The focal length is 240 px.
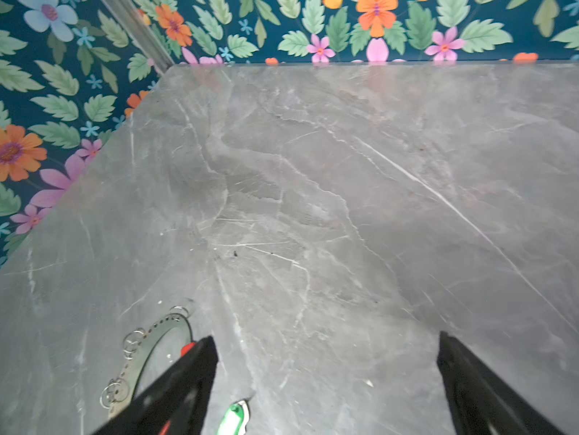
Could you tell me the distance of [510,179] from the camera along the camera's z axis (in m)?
0.265

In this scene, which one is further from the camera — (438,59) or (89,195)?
(89,195)

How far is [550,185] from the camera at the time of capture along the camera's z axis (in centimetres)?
24.5

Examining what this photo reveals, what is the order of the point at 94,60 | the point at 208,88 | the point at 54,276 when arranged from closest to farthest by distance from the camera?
the point at 54,276
the point at 208,88
the point at 94,60

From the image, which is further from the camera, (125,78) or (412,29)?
(125,78)

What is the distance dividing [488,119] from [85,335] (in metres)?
0.632

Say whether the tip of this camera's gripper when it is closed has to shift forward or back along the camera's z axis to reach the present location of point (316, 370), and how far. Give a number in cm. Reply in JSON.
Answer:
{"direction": "forward", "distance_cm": 16.2}

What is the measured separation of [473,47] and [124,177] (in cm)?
68.4

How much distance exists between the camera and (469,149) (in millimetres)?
302

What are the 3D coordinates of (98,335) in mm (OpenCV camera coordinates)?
(-250, 147, 376)

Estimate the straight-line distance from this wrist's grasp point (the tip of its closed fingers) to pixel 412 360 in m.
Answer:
0.191

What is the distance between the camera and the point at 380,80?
1.374 ft

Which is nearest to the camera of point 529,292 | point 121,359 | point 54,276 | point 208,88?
point 529,292

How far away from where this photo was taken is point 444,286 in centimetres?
24.4

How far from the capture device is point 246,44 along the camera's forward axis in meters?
0.578

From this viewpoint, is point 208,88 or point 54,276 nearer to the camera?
point 54,276

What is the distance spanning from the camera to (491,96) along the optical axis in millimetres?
326

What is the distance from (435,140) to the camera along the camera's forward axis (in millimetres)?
326

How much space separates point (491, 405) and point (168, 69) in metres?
0.904

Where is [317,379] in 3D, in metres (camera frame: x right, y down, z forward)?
(0.031, 0.155, 0.253)

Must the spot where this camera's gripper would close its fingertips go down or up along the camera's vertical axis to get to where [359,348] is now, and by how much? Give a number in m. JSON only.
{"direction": "down", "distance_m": 0.081}

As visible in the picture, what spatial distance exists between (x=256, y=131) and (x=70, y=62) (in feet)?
1.522

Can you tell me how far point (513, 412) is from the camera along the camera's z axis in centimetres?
5.3

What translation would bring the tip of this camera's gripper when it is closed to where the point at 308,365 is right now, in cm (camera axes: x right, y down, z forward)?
(0.8, 9.9, 16.7)

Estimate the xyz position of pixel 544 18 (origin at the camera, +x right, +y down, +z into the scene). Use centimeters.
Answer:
(38.2, -28.2, 30.2)

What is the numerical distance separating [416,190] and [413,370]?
0.195 metres

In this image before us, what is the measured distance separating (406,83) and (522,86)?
0.556 feet
